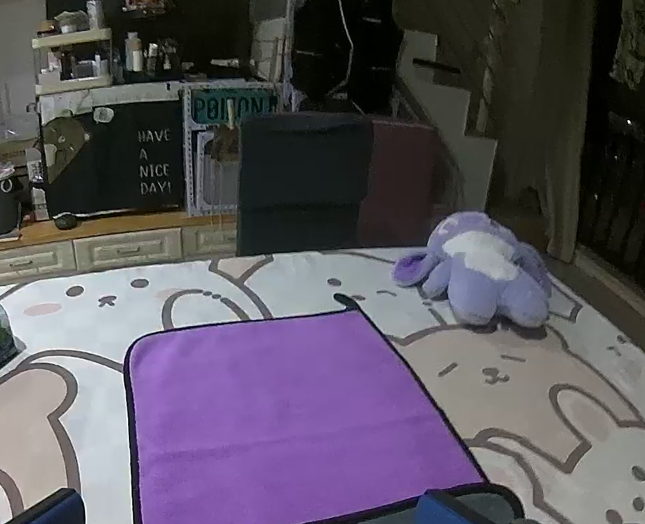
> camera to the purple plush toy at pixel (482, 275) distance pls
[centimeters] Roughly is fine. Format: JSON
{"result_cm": 65}
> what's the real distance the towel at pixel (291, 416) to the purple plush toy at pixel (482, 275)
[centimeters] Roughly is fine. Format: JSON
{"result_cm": 33}
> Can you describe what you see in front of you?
A purple cloth with dark edging and a purple plush toy lie on a table covered with a cartoon animal print, with a chair, a lettered board and shelves behind.
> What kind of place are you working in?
I'm at a table with a cartoon-print cover in a dim indoor room that looks like part of a home.
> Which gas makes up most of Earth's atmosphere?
Nitrogen
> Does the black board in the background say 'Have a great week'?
No, it says 'Have a nice day!'
